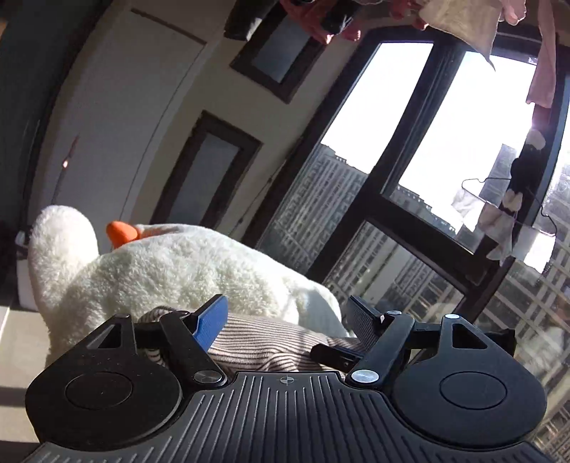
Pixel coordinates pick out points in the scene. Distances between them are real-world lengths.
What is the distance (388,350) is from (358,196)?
122.7 cm

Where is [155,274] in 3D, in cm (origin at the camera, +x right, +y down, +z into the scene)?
(-12.8, 3.8, 23.9)

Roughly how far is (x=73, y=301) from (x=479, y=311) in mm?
1024

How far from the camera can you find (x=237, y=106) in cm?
143.9

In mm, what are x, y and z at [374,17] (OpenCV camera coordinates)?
(615, -1517, 1318)

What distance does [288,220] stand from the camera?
5.816 feet

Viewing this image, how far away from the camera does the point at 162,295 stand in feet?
0.75

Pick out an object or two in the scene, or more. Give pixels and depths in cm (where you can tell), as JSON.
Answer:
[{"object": "orange beak", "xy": [123, 232], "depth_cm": 40.6}, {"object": "window", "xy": [427, 150]}, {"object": "hanger", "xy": [499, 199]}, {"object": "white plush toy", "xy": [171, 270], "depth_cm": 25.2}]

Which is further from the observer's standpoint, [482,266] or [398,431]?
[482,266]

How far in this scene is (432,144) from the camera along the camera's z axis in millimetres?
1003

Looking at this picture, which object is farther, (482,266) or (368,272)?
(368,272)

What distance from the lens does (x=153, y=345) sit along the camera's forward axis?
0.08 metres

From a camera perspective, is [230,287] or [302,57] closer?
[230,287]

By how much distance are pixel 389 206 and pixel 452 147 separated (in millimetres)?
392

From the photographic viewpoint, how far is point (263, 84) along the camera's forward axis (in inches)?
56.51

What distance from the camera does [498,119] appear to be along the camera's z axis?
29.05 inches

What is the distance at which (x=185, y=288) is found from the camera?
249 mm

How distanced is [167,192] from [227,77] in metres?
0.78
